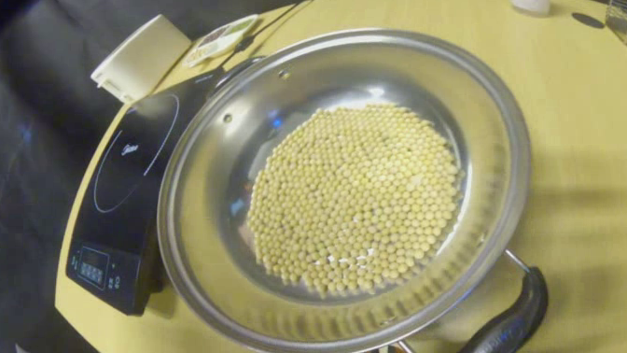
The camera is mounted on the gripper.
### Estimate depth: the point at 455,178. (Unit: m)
0.205

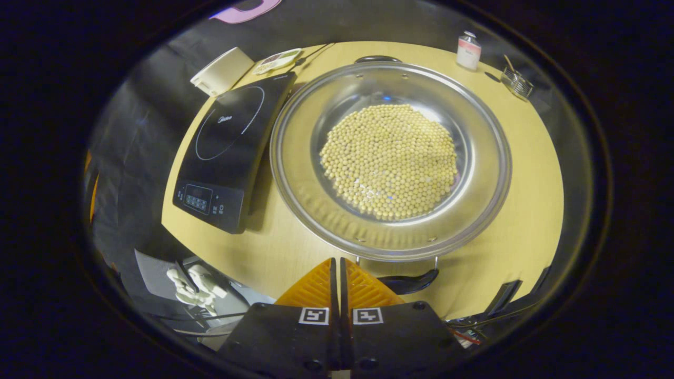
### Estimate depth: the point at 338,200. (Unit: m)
0.206

